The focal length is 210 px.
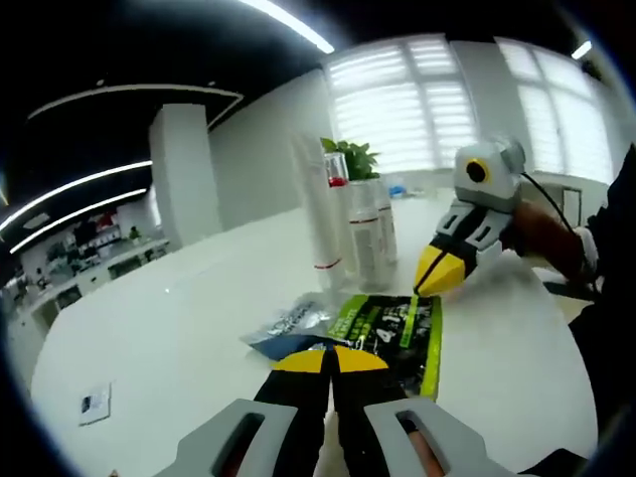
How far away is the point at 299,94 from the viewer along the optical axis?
7.815 ft

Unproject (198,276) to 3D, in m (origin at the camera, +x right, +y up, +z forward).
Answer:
(-0.262, -0.079, 0.409)

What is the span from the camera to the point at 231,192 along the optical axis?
3.444 metres

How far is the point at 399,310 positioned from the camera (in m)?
0.181

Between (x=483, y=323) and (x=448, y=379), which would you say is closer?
(x=448, y=379)

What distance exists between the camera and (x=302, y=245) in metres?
0.500

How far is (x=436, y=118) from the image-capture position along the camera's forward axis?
1774mm

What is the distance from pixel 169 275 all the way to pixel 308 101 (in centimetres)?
268.6

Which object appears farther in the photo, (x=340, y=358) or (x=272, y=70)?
(x=272, y=70)

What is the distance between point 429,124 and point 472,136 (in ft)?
1.646

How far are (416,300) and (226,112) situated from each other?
394.8 centimetres

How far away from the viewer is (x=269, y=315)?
0.735 feet

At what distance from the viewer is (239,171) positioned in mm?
3236

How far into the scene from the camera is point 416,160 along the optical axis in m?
2.041

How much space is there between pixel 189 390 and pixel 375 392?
156 millimetres

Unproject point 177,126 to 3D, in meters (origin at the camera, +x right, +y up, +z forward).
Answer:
(-1.833, 1.483, 2.045)

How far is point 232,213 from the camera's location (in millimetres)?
3567

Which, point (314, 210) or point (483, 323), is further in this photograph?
point (314, 210)

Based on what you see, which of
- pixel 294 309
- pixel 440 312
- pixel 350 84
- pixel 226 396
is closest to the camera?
pixel 226 396

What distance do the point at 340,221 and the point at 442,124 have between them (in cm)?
232.4

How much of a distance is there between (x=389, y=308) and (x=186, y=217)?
2.694 metres

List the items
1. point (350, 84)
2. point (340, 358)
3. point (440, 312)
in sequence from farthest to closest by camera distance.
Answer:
point (350, 84) → point (440, 312) → point (340, 358)

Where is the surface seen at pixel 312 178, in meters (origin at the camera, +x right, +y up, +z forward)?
(-0.006, 0.065, 0.227)
